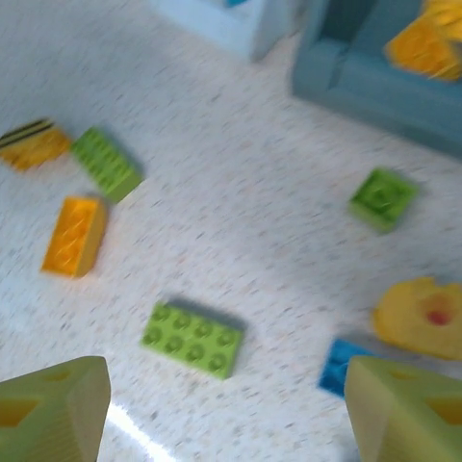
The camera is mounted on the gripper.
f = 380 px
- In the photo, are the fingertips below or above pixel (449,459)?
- Above
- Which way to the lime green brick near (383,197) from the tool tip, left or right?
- Right
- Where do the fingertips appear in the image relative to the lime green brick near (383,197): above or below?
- Below
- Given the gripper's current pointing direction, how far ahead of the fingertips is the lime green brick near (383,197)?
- 0.166 meters
